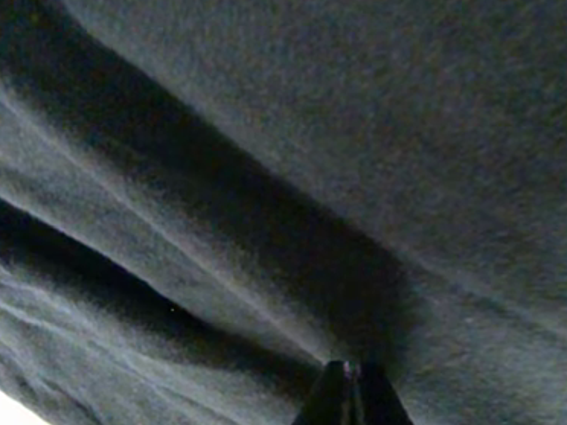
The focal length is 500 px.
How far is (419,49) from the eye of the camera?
70mm

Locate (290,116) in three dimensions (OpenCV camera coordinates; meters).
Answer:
(0.001, -0.017, 0.087)

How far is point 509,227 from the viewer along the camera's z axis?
0.252 ft

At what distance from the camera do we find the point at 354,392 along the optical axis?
0.082 meters

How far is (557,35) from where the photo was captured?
0.060 m

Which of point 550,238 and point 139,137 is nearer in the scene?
point 550,238

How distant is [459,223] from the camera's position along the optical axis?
0.268 ft

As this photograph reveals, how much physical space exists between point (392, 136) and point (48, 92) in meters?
0.076

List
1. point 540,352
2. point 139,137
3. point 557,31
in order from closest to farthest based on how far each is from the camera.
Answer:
point 557,31
point 540,352
point 139,137

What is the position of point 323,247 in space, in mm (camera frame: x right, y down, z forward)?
(8, 7, 98)

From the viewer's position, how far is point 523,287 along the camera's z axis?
80 millimetres

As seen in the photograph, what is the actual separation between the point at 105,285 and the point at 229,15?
8.5cm

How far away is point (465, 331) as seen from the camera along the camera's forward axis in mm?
91

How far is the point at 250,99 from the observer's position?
0.292 ft

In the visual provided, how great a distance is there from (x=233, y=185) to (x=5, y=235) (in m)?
0.082

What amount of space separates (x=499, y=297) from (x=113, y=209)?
0.091 m

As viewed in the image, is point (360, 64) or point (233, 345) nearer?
point (360, 64)

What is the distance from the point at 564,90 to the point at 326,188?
1.72 inches

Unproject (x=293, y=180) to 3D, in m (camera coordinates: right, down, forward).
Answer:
(0.002, -0.006, 0.095)

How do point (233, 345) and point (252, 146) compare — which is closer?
point (252, 146)

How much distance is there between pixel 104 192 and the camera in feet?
0.409

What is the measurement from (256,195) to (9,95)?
2.41 inches

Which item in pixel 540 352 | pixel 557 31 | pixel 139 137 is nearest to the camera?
pixel 557 31
